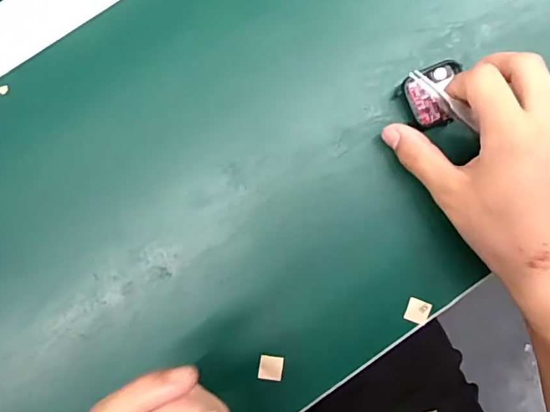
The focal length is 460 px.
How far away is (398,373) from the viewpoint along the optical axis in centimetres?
40.9

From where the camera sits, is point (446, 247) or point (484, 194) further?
point (446, 247)

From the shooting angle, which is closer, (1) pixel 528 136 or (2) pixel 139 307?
(1) pixel 528 136

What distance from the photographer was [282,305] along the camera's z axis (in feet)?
1.040

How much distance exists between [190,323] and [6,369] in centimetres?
12.2

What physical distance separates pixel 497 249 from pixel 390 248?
0.235 feet

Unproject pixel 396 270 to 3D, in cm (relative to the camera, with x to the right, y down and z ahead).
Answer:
(8.4, 4.4, 32.0)

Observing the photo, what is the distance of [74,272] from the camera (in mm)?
313

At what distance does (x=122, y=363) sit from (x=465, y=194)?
0.793 ft

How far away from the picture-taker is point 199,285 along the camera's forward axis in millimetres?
314

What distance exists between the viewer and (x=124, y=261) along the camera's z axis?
0.314 m

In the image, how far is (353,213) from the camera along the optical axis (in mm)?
321

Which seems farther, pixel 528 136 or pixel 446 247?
pixel 446 247

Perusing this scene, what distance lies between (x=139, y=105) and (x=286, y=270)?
0.153 meters

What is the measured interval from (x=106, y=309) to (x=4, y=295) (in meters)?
0.069

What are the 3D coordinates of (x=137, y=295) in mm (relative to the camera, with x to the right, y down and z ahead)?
(-91, 59, 311)

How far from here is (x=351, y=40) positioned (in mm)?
326

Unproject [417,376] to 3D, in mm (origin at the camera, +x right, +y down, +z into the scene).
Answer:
(128, 152, 416)

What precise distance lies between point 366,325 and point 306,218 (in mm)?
83

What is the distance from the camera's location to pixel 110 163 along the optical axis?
12.69 inches

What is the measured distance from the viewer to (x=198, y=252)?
31.5 centimetres
